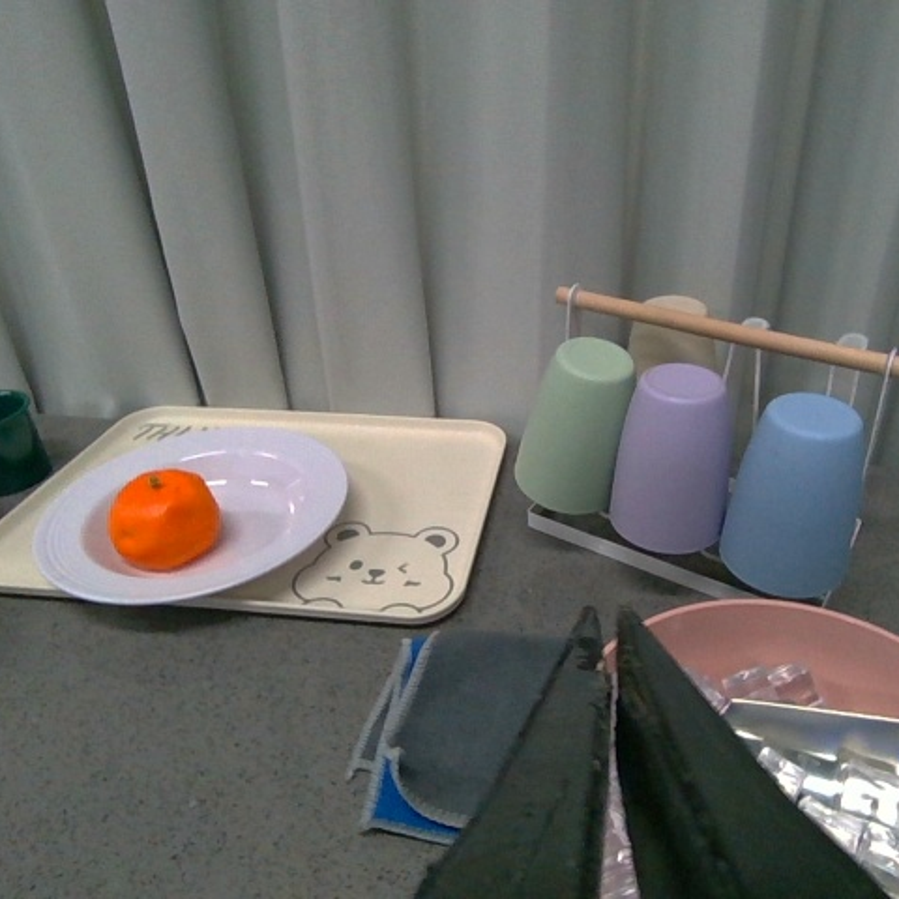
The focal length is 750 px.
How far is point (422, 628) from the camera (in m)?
0.499
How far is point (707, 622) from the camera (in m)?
0.374
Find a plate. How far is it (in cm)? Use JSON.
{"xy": [278, 482], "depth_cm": 63.3}
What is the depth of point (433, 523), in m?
0.596
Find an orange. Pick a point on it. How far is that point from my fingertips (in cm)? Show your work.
Where the fingertips would meet: pixel (585, 626), depth ≈ 10.0 cm
Orange: pixel (165, 519), depth ≈ 51.9 cm
Ahead = object depth - fingertip depth = 51.9 - 10.0 = 41.9 cm
Right of the fingertips ≈ -26.0 cm
Down from the fingertips ≈ 2.0 cm
Total distance = √(ahead² + right² + down²) = √(41.9² + (-26.0)² + 2.0²) = 49.4 cm
